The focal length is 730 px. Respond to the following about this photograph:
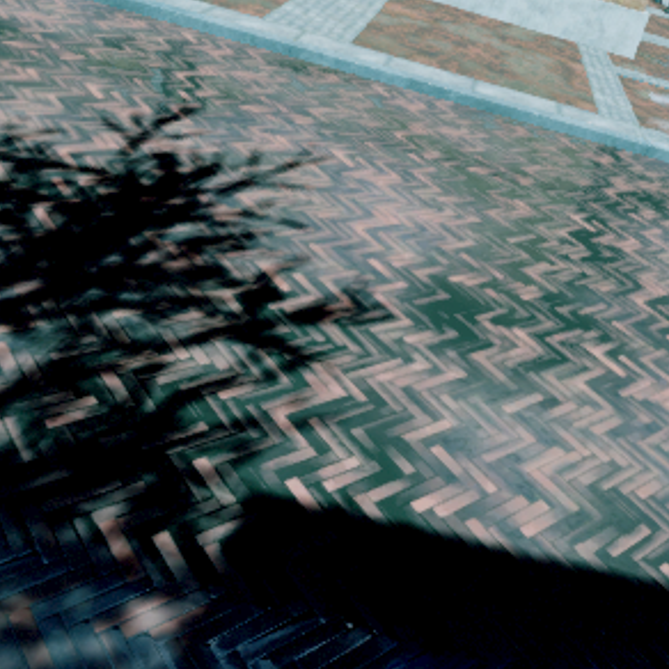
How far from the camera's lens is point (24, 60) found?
26.5ft

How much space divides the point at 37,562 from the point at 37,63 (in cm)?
623

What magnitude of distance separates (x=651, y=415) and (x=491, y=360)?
119 cm

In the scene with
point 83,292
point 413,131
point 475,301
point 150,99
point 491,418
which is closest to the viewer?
point 491,418

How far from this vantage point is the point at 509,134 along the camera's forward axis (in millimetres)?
9189

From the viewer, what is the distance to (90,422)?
4.08 metres

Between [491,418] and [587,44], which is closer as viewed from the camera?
[491,418]

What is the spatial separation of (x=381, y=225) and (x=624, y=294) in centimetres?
224

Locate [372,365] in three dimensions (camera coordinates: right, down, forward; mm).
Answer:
(272, 205, 4820)

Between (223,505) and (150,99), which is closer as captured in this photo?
(223,505)

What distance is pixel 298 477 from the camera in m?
3.95

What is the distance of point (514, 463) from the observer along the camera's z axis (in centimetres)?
424

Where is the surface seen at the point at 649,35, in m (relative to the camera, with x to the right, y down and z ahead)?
(7.71, -7.32, 16.94)

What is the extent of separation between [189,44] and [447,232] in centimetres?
485

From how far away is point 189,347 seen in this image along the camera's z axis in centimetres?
471

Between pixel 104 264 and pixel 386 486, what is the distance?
258cm

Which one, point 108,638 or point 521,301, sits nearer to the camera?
point 108,638

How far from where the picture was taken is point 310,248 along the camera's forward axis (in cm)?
594

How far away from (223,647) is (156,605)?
13.5 inches

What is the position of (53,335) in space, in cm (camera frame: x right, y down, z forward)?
(-158, 1, 462)

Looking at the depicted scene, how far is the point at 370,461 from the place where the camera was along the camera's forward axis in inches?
162

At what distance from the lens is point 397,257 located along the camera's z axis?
604 centimetres

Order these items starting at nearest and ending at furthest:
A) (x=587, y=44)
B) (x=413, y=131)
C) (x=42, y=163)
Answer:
(x=42, y=163) < (x=413, y=131) < (x=587, y=44)
